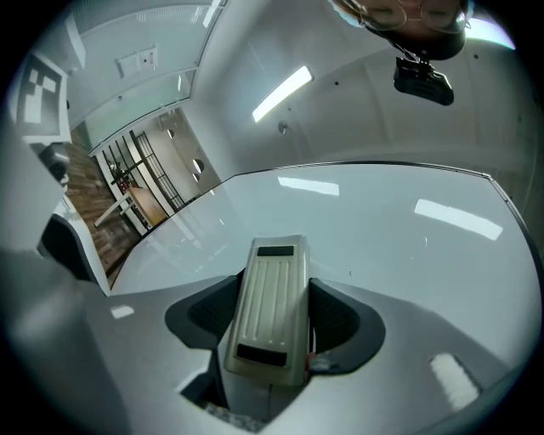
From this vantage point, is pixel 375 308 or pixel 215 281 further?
pixel 215 281

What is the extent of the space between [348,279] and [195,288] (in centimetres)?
12.6

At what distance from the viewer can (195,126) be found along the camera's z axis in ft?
7.181

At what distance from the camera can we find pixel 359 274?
10.3cm

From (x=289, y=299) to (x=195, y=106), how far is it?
3.349 meters

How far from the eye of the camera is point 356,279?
0.102 m

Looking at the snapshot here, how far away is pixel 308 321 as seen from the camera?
68mm

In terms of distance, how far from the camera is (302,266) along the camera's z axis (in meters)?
0.090

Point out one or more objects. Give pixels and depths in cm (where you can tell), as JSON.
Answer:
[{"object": "whiteboard", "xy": [408, 256]}, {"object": "eraser", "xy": [269, 290], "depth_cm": 8.1}]

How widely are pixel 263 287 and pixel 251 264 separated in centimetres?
2.1

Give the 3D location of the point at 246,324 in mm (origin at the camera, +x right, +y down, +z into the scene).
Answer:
(-17, 69, 65)

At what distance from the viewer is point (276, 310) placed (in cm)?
7.0

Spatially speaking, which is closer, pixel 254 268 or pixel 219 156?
pixel 254 268

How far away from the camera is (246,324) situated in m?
0.065

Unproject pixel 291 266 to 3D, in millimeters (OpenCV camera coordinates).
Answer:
(14, 38, 91)

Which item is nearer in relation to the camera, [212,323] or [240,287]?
[212,323]

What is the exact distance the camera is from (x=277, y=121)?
1639mm

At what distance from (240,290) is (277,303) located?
0.093ft
